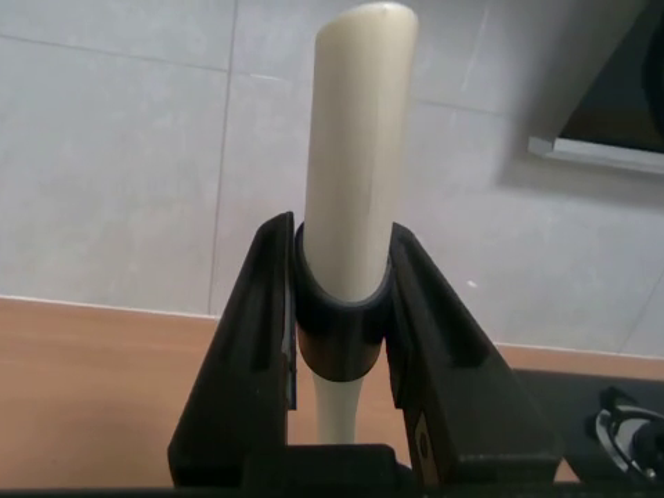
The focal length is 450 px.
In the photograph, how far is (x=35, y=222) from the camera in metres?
0.679

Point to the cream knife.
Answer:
(360, 139)

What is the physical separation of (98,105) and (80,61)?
60 millimetres

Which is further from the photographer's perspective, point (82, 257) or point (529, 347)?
point (529, 347)

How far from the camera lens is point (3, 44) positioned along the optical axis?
56.6 cm

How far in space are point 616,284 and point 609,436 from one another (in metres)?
0.315

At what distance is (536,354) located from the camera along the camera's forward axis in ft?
2.924

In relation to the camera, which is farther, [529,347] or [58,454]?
[529,347]

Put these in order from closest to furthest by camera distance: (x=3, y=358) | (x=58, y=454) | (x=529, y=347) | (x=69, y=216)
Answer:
(x=58, y=454)
(x=3, y=358)
(x=69, y=216)
(x=529, y=347)

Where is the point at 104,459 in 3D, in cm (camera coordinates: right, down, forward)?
(-24.5, 22.8, 46.3)

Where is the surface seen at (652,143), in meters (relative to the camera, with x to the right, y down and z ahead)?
(0.412, -0.137, 0.605)

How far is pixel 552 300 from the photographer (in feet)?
2.862

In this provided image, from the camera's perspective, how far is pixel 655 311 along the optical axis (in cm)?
92.4

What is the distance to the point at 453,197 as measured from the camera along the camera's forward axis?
29.31 inches

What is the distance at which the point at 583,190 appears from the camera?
77.0cm

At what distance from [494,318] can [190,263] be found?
1.879ft

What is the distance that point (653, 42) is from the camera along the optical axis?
1.742ft

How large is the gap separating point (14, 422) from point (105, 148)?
1.254 feet
